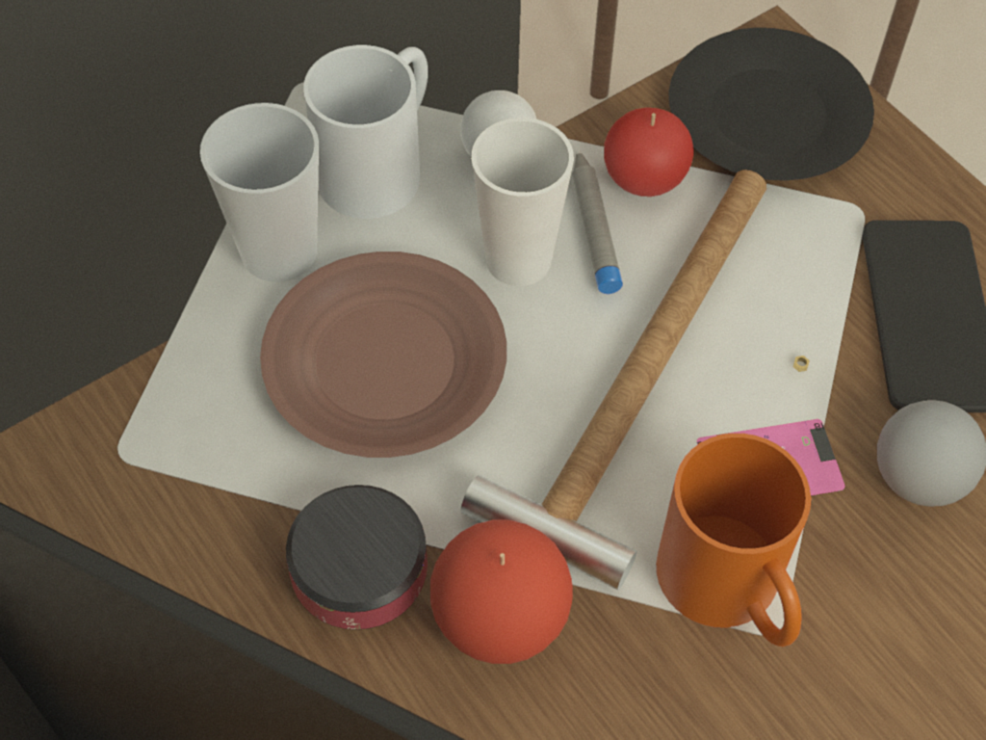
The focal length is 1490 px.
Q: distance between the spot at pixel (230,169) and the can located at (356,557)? It comes to 29.0 cm.
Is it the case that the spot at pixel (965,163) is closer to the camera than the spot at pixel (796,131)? no
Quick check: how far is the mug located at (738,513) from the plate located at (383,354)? About 26.0 cm, straight-line.
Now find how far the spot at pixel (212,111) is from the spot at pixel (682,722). 79.9 cm or so.
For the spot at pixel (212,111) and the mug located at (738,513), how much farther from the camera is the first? I'd say 48.1 cm.
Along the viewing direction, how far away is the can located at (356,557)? 89.2 cm.
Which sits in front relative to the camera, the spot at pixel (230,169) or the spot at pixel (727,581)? The spot at pixel (727,581), by the look of it.
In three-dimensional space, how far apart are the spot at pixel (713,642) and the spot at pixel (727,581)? About 6.8 cm.
